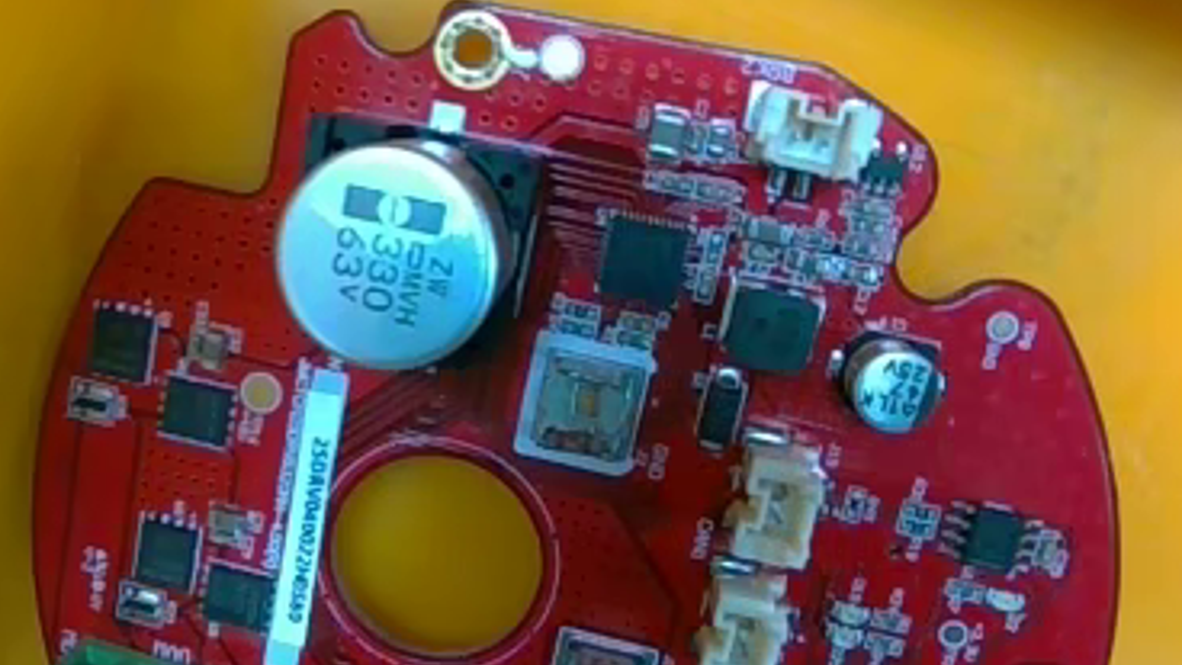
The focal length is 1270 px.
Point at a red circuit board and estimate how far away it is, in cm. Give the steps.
Location: (888, 650)
Opposite edges: (44, 434), (1110, 641)
Size in pixels = sqrt((1110 - 44)^2 + (641 - 434)^2) = 1086 px
Actual size: about 9.1 cm
Distance = focal length * actual size / size in pixels = 1270 * 9.1 / 1086 = 10.6 cm
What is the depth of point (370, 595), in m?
0.112
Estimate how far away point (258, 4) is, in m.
0.105
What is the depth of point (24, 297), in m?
0.103
